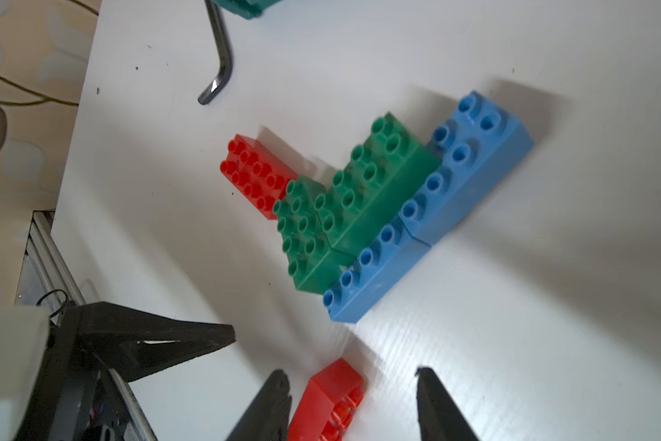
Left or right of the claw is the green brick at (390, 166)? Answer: right
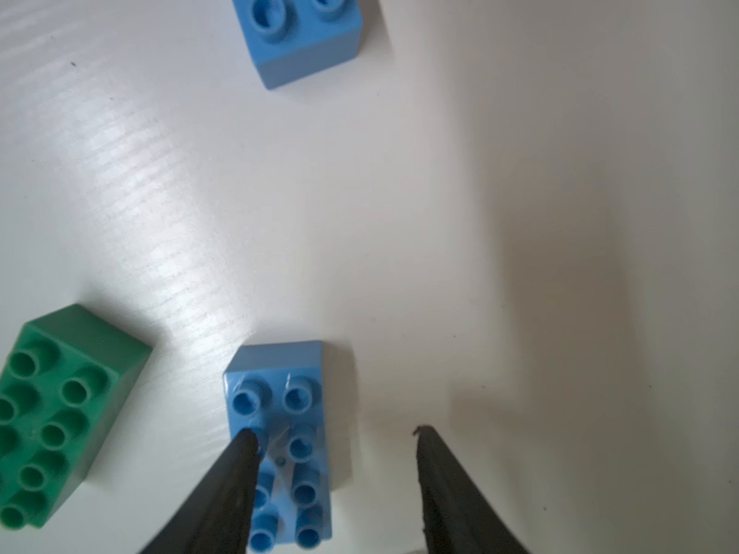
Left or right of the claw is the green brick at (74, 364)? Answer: left
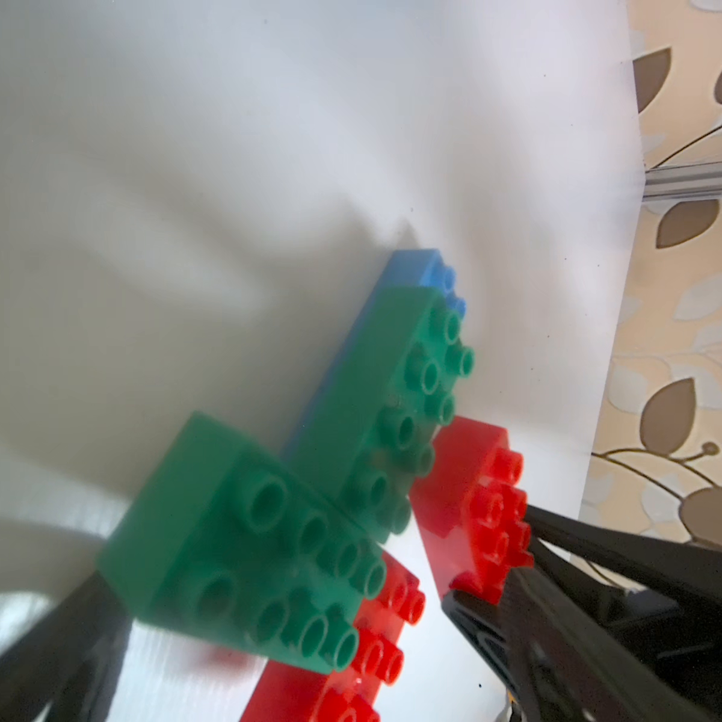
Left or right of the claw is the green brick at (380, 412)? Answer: right
